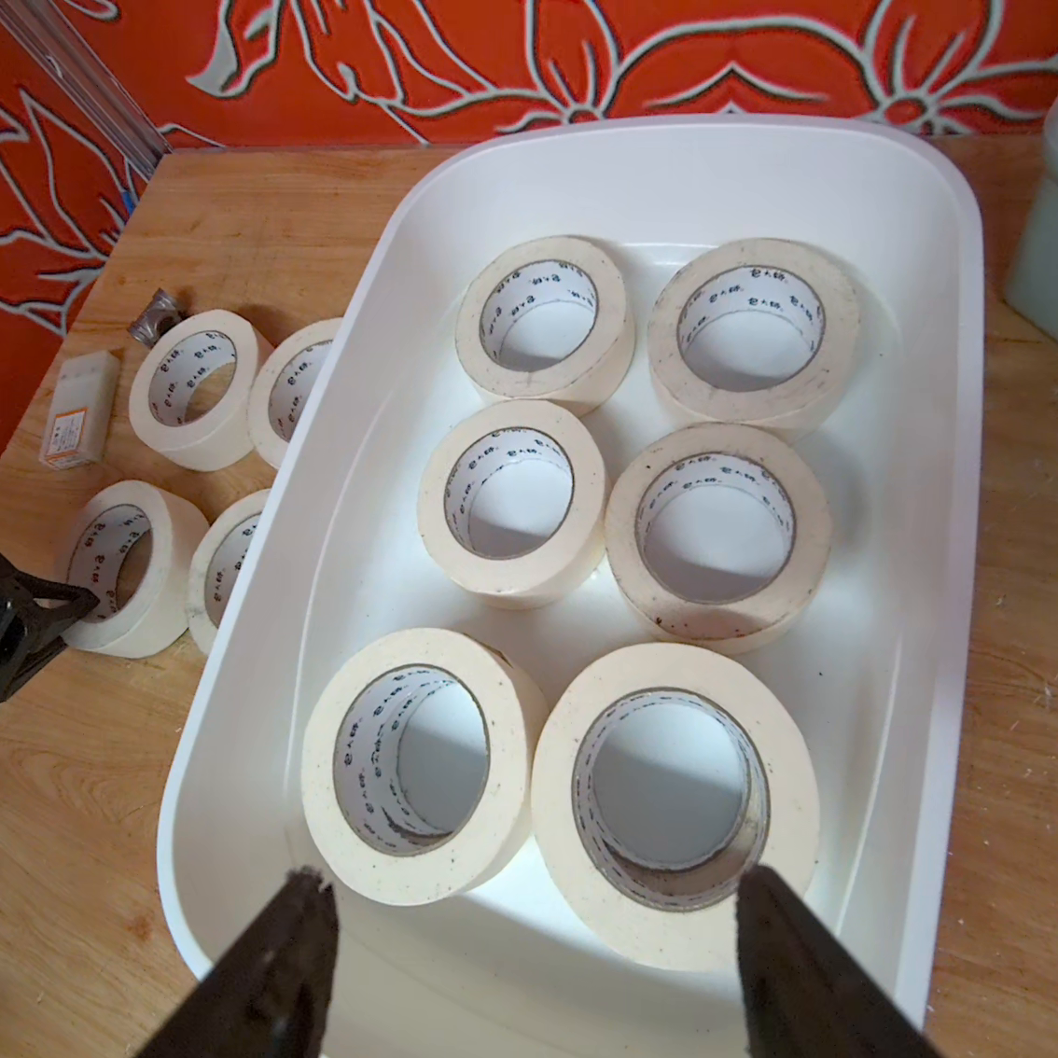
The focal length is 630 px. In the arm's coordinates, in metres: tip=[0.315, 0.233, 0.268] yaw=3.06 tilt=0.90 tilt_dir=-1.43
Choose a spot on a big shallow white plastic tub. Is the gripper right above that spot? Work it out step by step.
Big shallow white plastic tub: at (489, 1016)
Where the gripper would land: (661, 862)
Gap right in the picture ≈ -0.088 m
Gap up in the picture ≈ -0.064 m
Picture right, in the arm's axes = (cos(yaw), sin(yaw)) = (cos(3.06), sin(3.06)) = (-0.997, 0.082)
Picture up, in the arm's axes = (-sin(yaw), cos(yaw)) = (-0.082, -0.997)
Move = gap right × picture right + gap up × picture up = -0.088 × (-0.997, 0.082) + (-0.064) × (-0.082, -0.997) = (0.093, 0.057) m
Target = tip + move = (0.315, 0.233) + (0.093, 0.057) = (0.408, 0.290) m
Length of the move = √(0.093² + 0.057²) = 0.109 m
Lined up (within 0.02 m)? 0.109 ≥ 0.02, so no
